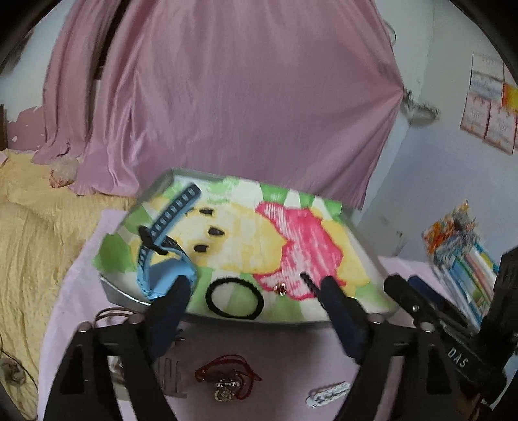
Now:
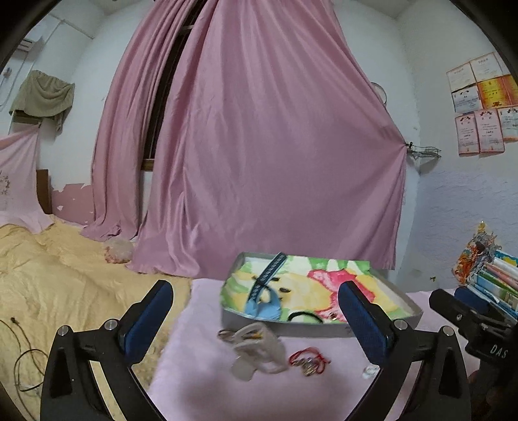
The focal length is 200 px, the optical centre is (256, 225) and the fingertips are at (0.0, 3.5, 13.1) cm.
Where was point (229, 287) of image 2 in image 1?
[128, 228]
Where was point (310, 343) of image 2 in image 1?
[235, 344]
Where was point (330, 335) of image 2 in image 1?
[269, 331]
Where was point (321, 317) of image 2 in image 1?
[262, 288]
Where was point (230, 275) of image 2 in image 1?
[138, 205]
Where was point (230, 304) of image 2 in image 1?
[119, 261]
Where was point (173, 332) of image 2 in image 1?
[52, 312]
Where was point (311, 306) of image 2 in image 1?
[251, 266]
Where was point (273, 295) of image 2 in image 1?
[180, 254]
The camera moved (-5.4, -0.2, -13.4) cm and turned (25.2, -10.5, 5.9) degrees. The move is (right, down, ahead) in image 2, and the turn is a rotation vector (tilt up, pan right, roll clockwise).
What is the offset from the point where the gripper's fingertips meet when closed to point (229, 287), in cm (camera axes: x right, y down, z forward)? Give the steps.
Same point in image 1: (128, 228)
Lens distortion: too large to triangulate
Estimated depth: about 31.6 cm
Right of the camera: about -4.5 cm
Down from the camera: about 10.2 cm
Offset = (right, down, depth) - fingertips = (-4.5, 10.2, 31.6) - (0.0, 3.5, 13.1) = (-4.5, 6.7, 18.5) cm
Would closing now pinch that exact spot? no
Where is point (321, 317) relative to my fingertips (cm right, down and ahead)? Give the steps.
Same point in image 1: (262, 288)
Lens distortion: too large to triangulate
Estimated depth: about 29.1 cm
Right of the camera: about 10.7 cm
Down from the camera: about 15.0 cm
Offset = (right, down, depth) - fingertips = (10.7, 15.0, 29.1) - (0.0, 3.5, 13.1) = (10.7, 11.5, 16.0) cm
Would closing now pinch that exact spot? no
